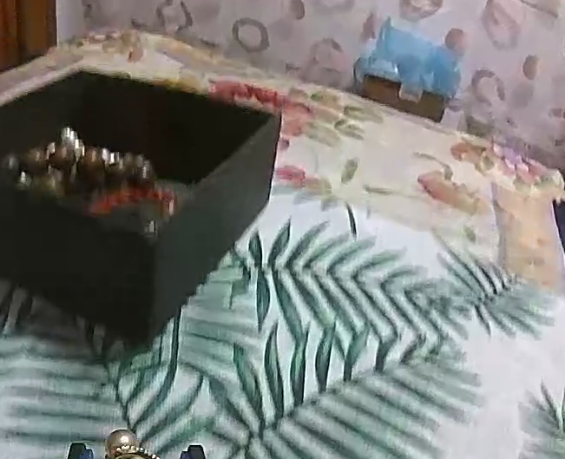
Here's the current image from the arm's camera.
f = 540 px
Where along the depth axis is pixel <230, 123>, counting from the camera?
27.7 centimeters

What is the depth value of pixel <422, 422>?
19.7 centimeters

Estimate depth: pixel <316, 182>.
94.1 centimeters

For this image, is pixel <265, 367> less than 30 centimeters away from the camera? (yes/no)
Yes

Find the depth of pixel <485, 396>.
21.5 centimeters

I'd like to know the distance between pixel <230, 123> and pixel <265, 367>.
13.2 centimeters

